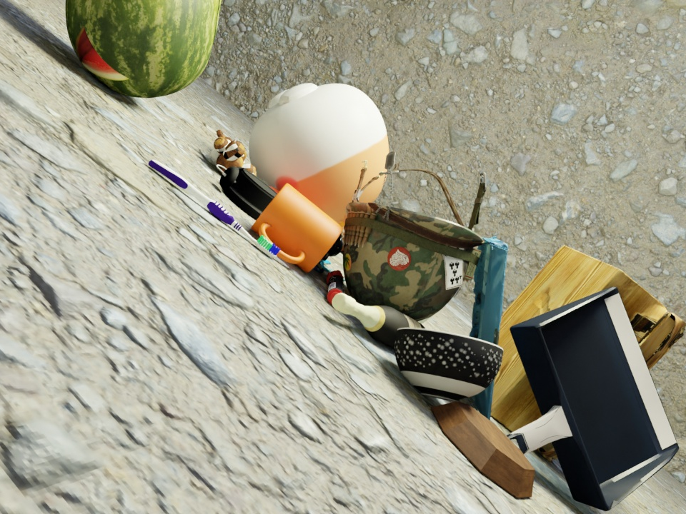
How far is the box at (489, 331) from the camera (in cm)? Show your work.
Edges: (493, 237), (478, 410)
True size ≈ 23.7 cm
Size in the image = √((493 - 478)² + (410 - 237)²) = 174 px
Focal length ≈ 660 px
Distance from the camera = focal length × true size / size in the image = 660 × 23.7 / 174 = 89.9 cm
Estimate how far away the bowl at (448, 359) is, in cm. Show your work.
Edges: (394, 348), (500, 367)
True size ≈ 12.1 cm
Size in the image = √((500 - 394)² + (367 - 348)²) = 108 px
Distance from the camera = focal length × true size / size in the image = 660 × 12.1 / 108 = 73.9 cm
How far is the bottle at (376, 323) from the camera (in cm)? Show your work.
Edges: (330, 299), (421, 327)
True size ≈ 11.7 cm
Size in the image = √((421 - 330)² + (327 - 299)²) = 95 px
Distance from the camera = focal length × true size / size in the image = 660 × 11.7 / 95 = 81.3 cm
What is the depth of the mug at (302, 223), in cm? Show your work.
Edges: (266, 207), (326, 255)
True size ≈ 10.1 cm
Size in the image = √((326 - 266)² + (255 - 207)²) = 77 px
Distance from the camera = focal length × true size / size in the image = 660 × 10.1 / 77 = 86.6 cm
